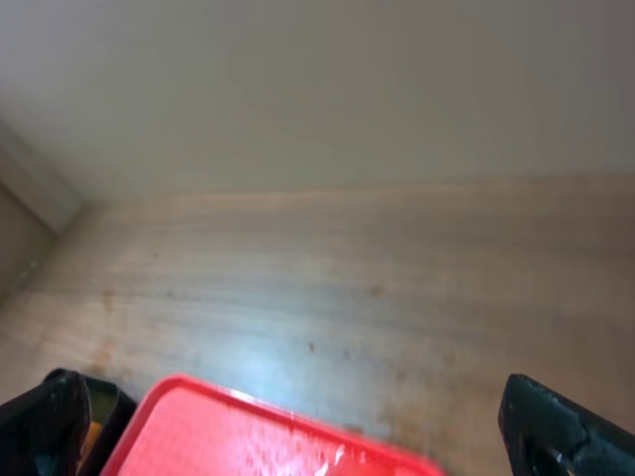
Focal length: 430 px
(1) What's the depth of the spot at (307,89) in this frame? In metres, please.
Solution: Around 0.553 m.
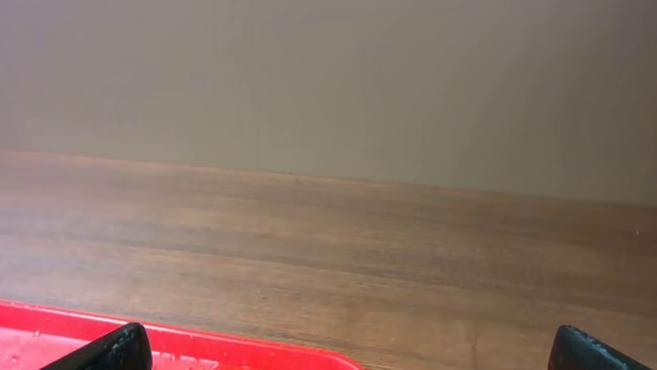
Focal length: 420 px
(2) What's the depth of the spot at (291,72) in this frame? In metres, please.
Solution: Around 0.585 m.
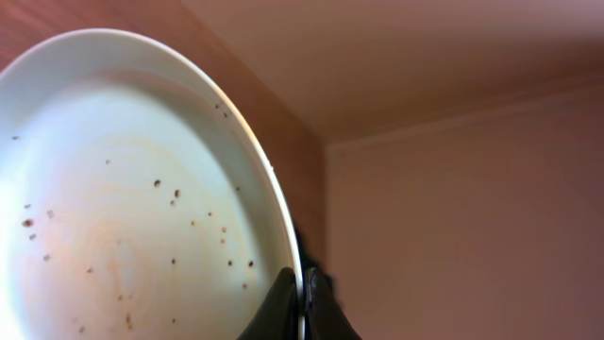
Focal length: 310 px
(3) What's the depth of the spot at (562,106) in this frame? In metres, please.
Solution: Around 0.641 m.
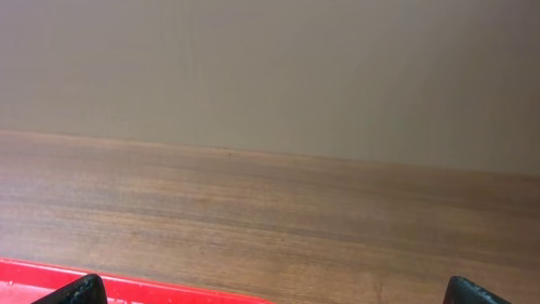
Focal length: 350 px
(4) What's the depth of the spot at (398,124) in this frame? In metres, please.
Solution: Around 0.585 m.
